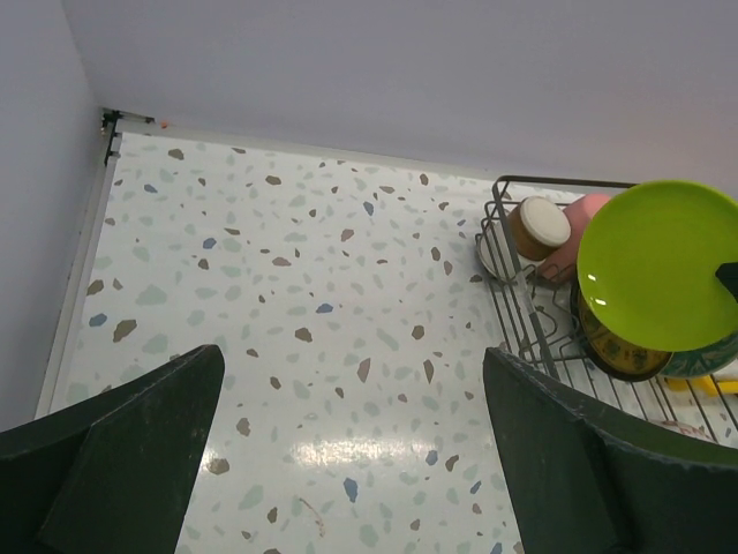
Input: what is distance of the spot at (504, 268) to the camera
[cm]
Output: 50.2
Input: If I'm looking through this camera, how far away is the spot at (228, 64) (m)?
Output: 0.501
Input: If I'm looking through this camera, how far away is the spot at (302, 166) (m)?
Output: 0.577
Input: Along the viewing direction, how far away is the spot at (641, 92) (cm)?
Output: 58.0
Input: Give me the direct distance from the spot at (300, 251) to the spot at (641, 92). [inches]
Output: 19.1
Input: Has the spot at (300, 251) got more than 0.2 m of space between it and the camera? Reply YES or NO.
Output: YES.
